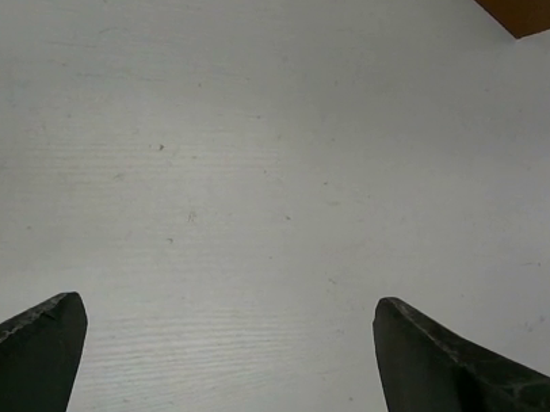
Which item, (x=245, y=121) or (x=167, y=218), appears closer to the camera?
(x=167, y=218)

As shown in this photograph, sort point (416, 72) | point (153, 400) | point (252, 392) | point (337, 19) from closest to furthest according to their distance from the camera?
point (153, 400)
point (252, 392)
point (337, 19)
point (416, 72)

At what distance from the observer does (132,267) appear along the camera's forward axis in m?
0.308

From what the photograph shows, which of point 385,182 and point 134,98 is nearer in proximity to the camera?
point 134,98

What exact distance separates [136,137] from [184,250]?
0.073 meters

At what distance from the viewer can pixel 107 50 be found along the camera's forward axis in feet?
1.001

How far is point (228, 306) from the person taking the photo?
1.097 feet

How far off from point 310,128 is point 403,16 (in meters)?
0.115

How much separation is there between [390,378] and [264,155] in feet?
0.764

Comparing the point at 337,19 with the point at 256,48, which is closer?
the point at 256,48

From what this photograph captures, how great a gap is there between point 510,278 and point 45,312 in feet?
1.356

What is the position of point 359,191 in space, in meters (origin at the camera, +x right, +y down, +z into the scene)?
(0.059, -0.009, 0.382)

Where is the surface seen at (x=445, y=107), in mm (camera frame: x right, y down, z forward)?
(129, -74, 419)

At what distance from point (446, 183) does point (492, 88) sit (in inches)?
3.56

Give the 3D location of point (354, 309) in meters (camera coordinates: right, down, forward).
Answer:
(0.056, 0.074, 0.378)

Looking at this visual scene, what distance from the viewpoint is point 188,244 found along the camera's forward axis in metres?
0.324

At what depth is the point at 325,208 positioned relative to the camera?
1.209ft

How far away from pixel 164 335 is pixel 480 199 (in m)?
0.273

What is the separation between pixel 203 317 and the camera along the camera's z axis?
12.86 inches

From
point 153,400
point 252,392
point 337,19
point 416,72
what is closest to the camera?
point 153,400

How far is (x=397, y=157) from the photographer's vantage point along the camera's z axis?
1.303 feet

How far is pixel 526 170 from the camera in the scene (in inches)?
18.06

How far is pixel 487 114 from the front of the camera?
1.440ft
